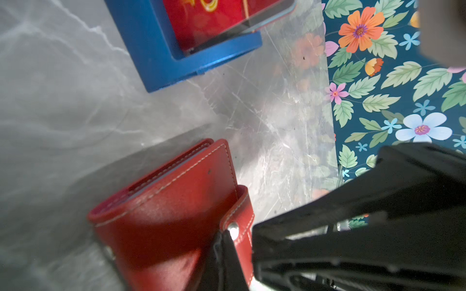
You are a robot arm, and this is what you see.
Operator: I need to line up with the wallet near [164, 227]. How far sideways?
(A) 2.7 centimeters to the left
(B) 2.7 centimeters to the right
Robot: A
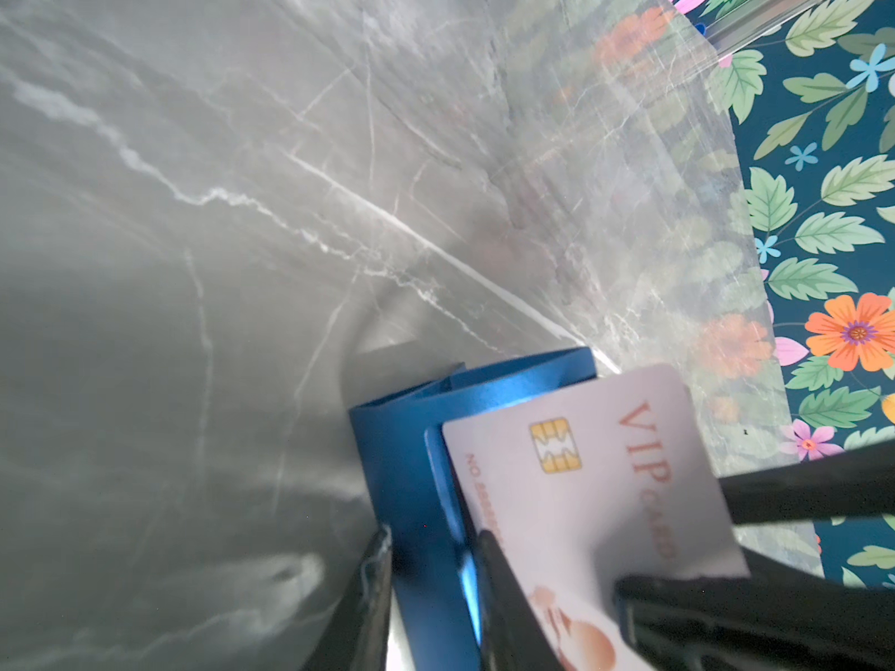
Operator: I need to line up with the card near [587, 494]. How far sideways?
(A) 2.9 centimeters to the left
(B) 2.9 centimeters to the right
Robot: B
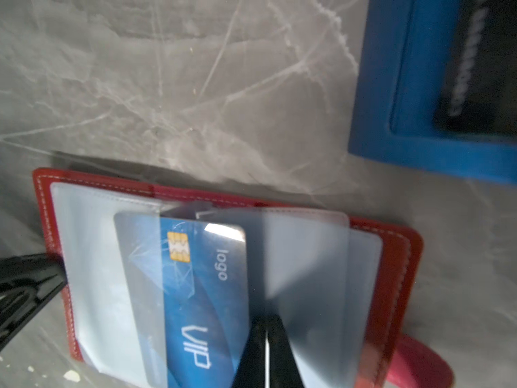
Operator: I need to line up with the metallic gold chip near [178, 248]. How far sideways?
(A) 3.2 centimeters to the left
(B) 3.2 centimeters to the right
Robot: A
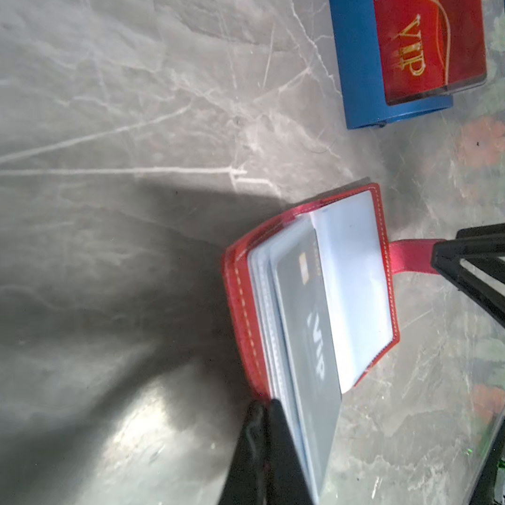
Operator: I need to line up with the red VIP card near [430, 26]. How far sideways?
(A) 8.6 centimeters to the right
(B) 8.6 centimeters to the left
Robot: A
